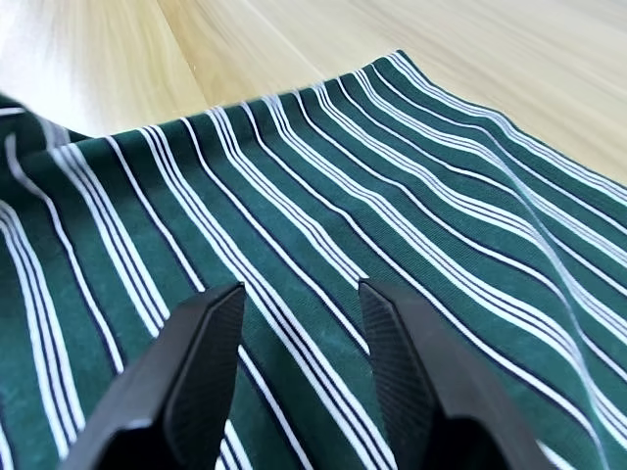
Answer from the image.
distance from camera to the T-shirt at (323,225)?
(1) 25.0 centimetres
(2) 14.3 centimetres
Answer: 2
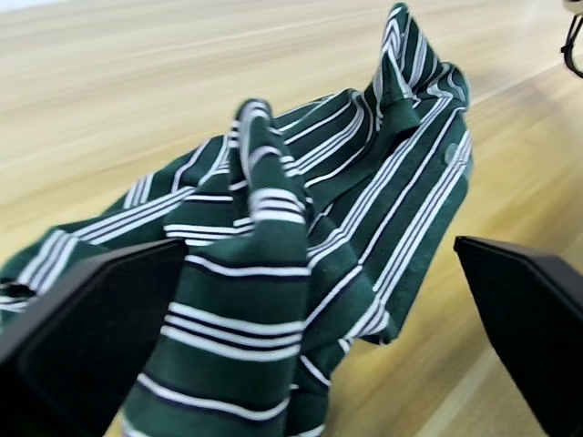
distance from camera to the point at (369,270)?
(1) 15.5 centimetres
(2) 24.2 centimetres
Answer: 1
